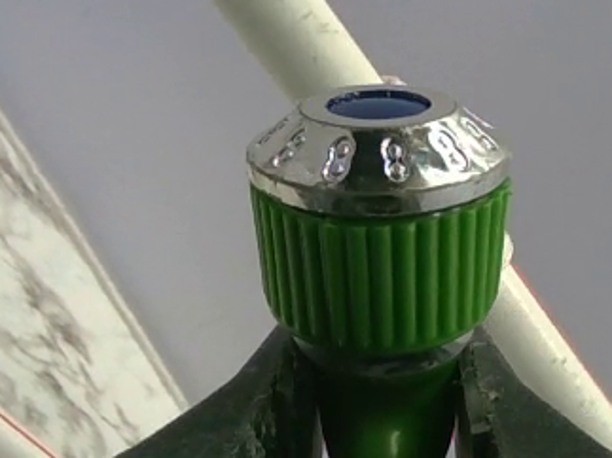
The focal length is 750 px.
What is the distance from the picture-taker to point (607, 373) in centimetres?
60.1

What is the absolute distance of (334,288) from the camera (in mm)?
99

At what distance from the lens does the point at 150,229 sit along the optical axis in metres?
0.74

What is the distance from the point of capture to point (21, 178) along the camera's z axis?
0.73m

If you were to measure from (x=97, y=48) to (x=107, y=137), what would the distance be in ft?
0.27

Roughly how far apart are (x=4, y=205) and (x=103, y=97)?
0.13 m

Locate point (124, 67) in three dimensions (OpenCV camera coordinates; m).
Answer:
(-0.166, -0.150, 0.722)

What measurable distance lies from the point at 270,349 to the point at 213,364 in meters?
0.63

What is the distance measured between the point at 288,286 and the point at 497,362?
0.04 m

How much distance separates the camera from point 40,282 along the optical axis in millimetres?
669

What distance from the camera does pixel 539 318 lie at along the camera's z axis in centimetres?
22.8

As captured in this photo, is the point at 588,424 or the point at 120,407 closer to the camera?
the point at 588,424

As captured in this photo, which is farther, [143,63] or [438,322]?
[143,63]

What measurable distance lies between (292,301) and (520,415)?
3.5cm

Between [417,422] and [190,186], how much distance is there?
0.62 meters

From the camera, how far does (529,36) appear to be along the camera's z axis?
584mm

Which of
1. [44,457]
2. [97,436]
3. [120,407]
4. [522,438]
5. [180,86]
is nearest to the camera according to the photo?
[522,438]

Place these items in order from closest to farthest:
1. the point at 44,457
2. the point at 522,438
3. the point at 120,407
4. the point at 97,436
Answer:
1. the point at 522,438
2. the point at 44,457
3. the point at 97,436
4. the point at 120,407

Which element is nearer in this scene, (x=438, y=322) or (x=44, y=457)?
(x=438, y=322)

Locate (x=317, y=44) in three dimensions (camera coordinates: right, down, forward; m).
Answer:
(0.003, -0.048, 0.195)

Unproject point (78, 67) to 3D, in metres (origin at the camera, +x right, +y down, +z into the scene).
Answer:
(-0.211, -0.152, 0.738)

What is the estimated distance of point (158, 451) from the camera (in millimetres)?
85

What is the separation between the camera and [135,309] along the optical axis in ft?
2.47
